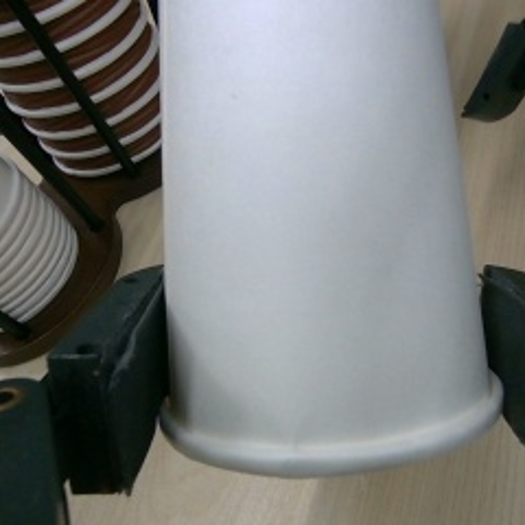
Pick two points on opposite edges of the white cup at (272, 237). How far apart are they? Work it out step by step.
Physical size ~ 5.1 cm
Endpoints: (166, 238), (465, 237)
Size in pixels = sqrt((465 - 166)**2 + (238 - 237)**2) = 299 px
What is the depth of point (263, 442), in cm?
7.0
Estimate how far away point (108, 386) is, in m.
0.07
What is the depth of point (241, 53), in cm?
7.2
